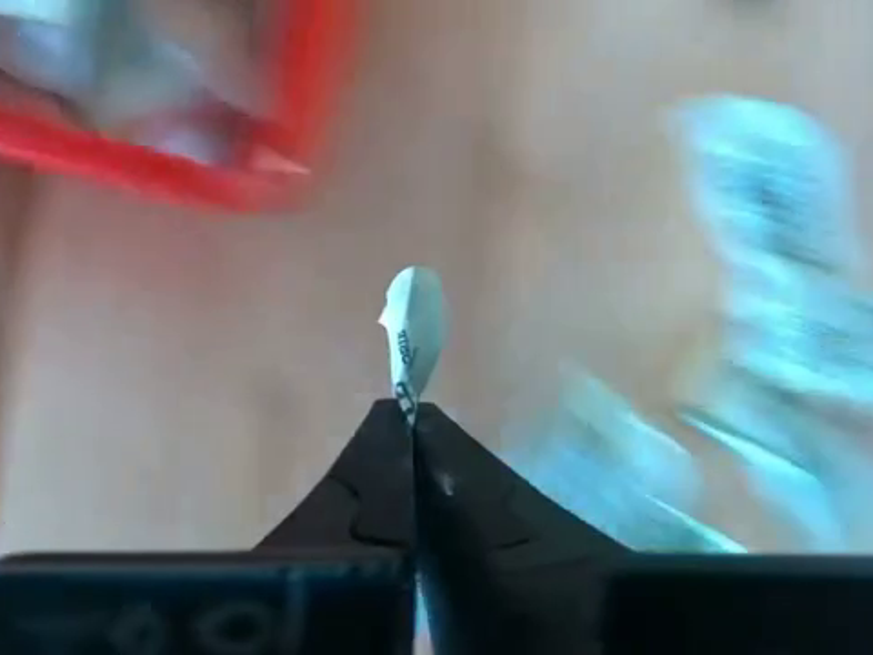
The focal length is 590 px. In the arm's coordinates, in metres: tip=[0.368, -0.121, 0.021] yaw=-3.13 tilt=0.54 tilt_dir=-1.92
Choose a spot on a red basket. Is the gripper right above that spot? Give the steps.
Red basket: at (228, 184)
Spot straight below the gripper: (390, 434)
Offset right in the image ≈ -0.035 m
Offset up in the image ≈ 0.052 m
Image right, in the arm's axes = (cos(yaw), sin(yaw)) = (cos(-3.13), sin(-3.13)) = (-1.000, -0.012)
Image up, in the arm's axes = (-sin(yaw), cos(yaw)) = (0.012, -1.000)
Move = offset right × image right + offset up × image up = -0.035 × (-1.000, -0.012) + 0.052 × (0.012, -1.000) = (0.036, -0.052) m
Target = tip + move = (0.368, -0.121) + (0.036, -0.052) = (0.404, -0.173) m
Distance to move = √(0.036² + (-0.052)²) = 0.063 m
Lined up (within 0.02 m)? 0.063 ≥ 0.02, so no
